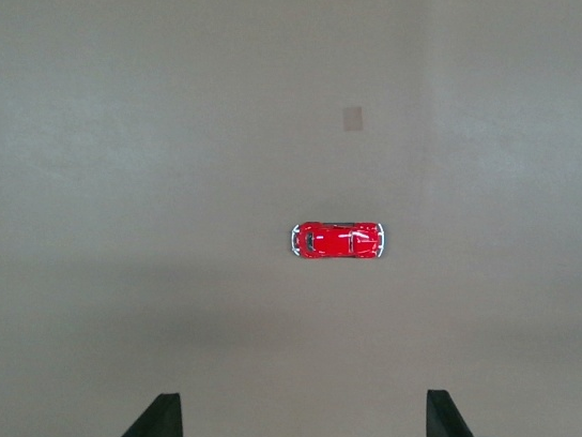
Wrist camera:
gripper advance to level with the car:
13.8 inches.
